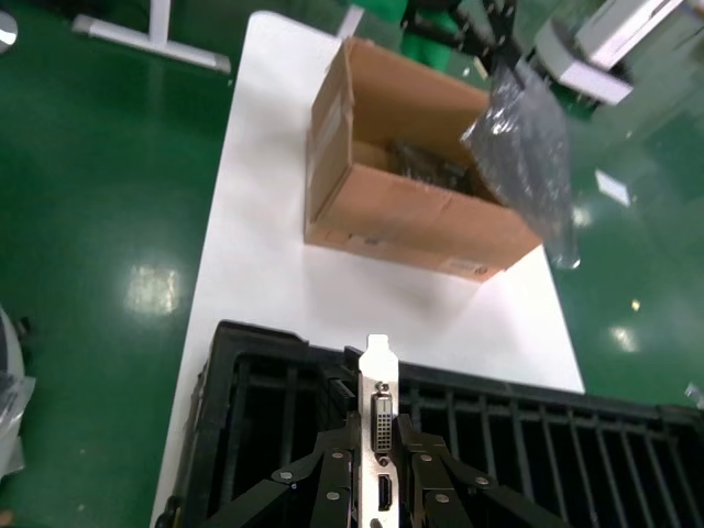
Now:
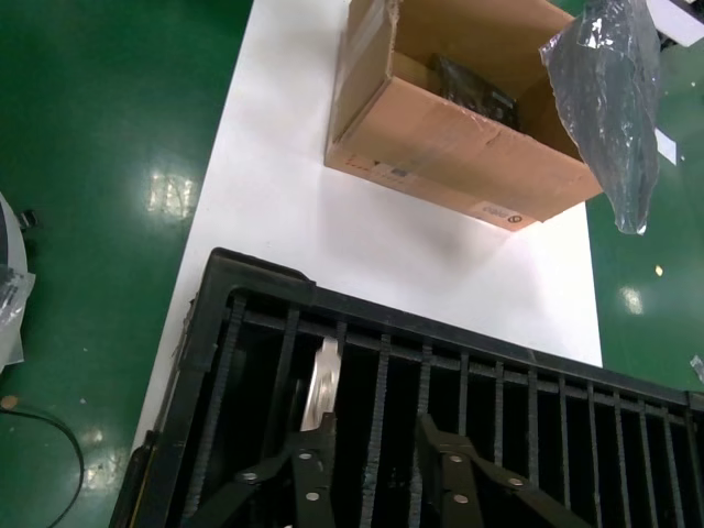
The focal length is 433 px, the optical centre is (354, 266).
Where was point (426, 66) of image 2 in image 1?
[384, 149]
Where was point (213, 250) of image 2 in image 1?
[219, 322]
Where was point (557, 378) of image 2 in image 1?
[537, 407]
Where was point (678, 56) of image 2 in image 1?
[609, 113]
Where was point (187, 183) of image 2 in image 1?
[175, 275]
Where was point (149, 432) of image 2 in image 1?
[170, 498]
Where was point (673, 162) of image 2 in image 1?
[625, 203]
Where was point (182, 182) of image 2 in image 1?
[170, 275]
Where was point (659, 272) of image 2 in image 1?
[636, 307]
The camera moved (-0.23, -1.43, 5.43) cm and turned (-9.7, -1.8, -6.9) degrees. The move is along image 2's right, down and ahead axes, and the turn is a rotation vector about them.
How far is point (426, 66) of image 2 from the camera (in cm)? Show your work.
Same point in image 1: (384, 149)
Lens distortion: small
With the camera's turn undone = (384, 149) rotated by (9.7, 1.8, 6.9) degrees = (419, 71)
Disparity in x = 419 - 426 = -7 px, too small to triangulate
Estimated depth ≈ 65.0 cm
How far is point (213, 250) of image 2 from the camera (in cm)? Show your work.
Same point in image 1: (219, 322)
Lens distortion: small
With the camera's turn undone = (219, 322) rotated by (9.7, 1.8, 6.9) degrees = (233, 233)
Disparity in x = 233 - 213 = 20 px
Pixels from centre = 233 - 354 = -121 px
Depth = (focal length × move right - pixels from centre × move ahead) / disparity = (433 × (-0.23) - (-121) × 5.43) / 20 = (-99.59 - (-657.03)) / 20 = 557.44 / 20 = 27.9 cm
